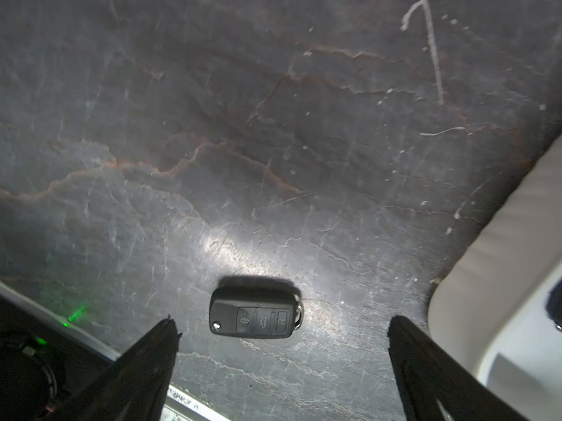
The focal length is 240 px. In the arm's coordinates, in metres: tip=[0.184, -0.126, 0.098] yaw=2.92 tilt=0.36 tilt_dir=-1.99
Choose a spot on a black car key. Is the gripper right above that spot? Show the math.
Black car key: at (256, 313)
Going straight down, the gripper lands at: (274, 257)
Gap right in the image ≈ -0.014 m
Gap up in the image ≈ -0.033 m
Image right, in the arm's axes = (cos(yaw), sin(yaw)) = (cos(2.92), sin(2.92)) = (-0.976, 0.220)
Image up, in the arm's axes = (-sin(yaw), cos(yaw)) = (-0.220, -0.976)
Move = gap right × image right + gap up × image up = -0.014 × (-0.976, 0.220) + (-0.033) × (-0.220, -0.976) = (0.021, 0.029) m
Target = tip + move = (0.184, -0.126) + (0.021, 0.029) = (0.205, -0.097) m
Distance to move = √(0.021² + 0.029²) = 0.036 m
Lined up (within 0.02 m)? 0.036 ≥ 0.02, so no
